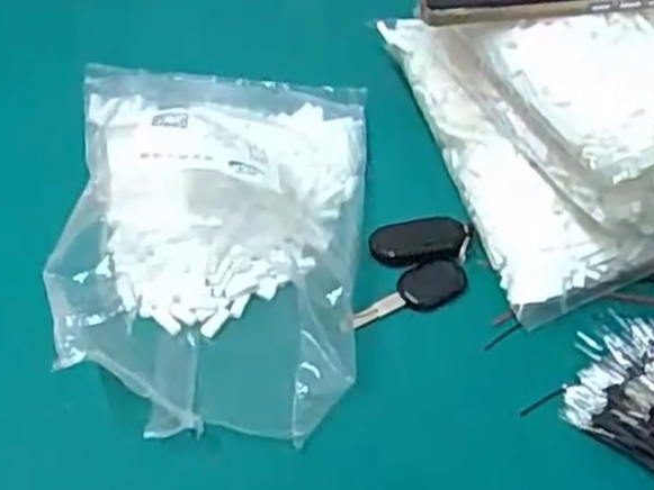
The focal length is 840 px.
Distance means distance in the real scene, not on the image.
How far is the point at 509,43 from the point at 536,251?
11.8 centimetres

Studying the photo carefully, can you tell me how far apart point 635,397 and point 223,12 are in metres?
0.498

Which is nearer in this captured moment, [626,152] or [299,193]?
[626,152]

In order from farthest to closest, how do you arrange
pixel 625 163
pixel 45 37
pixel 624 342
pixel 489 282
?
pixel 45 37 → pixel 489 282 → pixel 624 342 → pixel 625 163

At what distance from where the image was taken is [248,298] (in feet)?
1.559

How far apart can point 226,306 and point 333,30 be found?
0.382 metres

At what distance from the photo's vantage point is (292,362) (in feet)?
1.423

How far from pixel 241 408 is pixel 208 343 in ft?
0.172

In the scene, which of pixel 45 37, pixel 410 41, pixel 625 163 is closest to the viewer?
pixel 625 163

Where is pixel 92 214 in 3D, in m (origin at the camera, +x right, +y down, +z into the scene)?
(-0.111, -0.015, 0.400)

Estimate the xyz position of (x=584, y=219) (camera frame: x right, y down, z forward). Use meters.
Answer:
(0.147, -0.014, 0.476)

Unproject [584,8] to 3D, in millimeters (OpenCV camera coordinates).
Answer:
(137, -126, 446)

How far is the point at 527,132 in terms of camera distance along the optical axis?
47.7 centimetres

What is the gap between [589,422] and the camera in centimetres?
43.3

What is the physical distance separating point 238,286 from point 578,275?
192mm

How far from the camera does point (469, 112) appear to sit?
1.718ft

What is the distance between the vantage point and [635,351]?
17.19 inches

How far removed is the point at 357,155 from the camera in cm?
54.6

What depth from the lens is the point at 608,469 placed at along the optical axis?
0.429 m

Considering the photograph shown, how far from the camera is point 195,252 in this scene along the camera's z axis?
48.1cm

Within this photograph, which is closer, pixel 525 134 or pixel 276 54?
pixel 525 134

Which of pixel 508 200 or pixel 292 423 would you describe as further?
pixel 508 200

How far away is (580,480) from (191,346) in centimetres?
21.5
